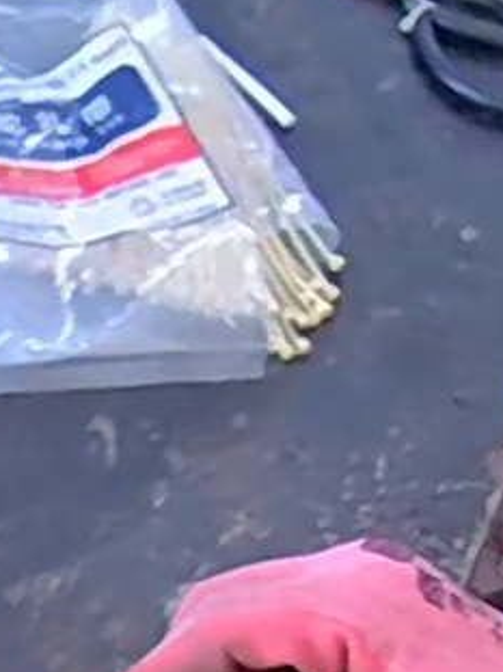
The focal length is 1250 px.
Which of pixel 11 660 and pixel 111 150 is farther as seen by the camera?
pixel 111 150

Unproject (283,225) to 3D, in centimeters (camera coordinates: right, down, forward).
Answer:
(1.2, -4.3, 50.3)

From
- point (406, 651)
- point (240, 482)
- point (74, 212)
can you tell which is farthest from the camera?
point (74, 212)

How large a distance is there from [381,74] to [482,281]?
119 mm

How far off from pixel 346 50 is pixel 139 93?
106mm

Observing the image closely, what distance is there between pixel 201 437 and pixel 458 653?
0.585ft

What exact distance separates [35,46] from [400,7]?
0.536ft

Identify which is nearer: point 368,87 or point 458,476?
point 458,476

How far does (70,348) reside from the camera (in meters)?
0.417

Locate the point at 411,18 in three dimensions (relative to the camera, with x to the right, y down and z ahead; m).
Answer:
(0.070, -0.139, 0.582)

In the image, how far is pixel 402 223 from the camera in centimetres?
51.9

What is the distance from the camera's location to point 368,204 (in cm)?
52.1

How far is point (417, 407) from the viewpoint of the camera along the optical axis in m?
0.465

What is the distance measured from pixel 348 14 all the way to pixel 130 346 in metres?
0.230

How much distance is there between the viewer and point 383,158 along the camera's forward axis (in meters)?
0.542

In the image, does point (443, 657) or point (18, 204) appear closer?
point (443, 657)

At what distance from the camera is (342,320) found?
485mm

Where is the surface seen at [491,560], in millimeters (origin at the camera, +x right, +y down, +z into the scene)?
(198, 185, 1028)

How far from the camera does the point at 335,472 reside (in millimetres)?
447

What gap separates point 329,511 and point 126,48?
22.9 centimetres

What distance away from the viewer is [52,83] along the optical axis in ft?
1.799

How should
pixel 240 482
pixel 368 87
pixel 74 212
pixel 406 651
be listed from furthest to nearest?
1. pixel 368 87
2. pixel 74 212
3. pixel 240 482
4. pixel 406 651

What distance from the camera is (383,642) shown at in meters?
0.295
